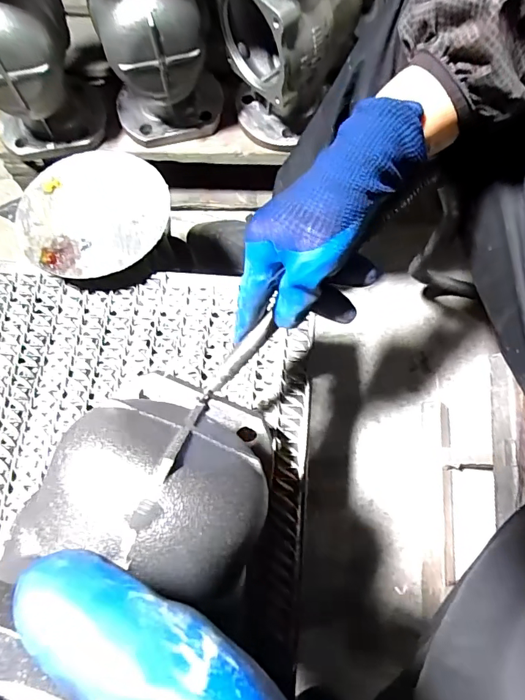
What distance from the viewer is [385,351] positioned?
68.2cm

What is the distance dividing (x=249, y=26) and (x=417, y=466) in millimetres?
609

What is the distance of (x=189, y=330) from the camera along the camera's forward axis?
1.572ft

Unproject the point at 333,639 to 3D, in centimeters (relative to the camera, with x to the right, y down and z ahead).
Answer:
(8.8, 35.7, 54.4)

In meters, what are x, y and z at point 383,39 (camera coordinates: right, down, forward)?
(0.101, -0.258, 0.368)

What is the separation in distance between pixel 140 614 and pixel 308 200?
9.24 inches

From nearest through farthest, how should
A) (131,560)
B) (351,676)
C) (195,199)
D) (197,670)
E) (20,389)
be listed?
(197,670), (131,560), (20,389), (351,676), (195,199)

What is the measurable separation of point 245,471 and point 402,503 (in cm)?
43.6

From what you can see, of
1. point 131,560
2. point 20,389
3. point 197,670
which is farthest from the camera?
point 20,389

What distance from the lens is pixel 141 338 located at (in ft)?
1.573

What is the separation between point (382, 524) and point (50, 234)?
0.541 m

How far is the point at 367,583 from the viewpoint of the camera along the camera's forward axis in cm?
56.9

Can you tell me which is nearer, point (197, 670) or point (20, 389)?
point (197, 670)

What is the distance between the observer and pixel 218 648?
11.2cm

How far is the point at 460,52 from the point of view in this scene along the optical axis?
238 millimetres

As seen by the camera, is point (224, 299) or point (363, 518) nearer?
point (224, 299)

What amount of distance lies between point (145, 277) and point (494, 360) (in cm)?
37.9

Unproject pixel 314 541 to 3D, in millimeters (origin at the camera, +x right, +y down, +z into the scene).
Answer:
(69, 255, 587)

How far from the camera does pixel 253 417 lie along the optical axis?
1.231 ft

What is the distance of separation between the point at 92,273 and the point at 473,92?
368mm

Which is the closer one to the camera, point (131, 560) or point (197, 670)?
point (197, 670)

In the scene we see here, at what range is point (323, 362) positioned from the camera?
677mm

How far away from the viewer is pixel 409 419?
641mm
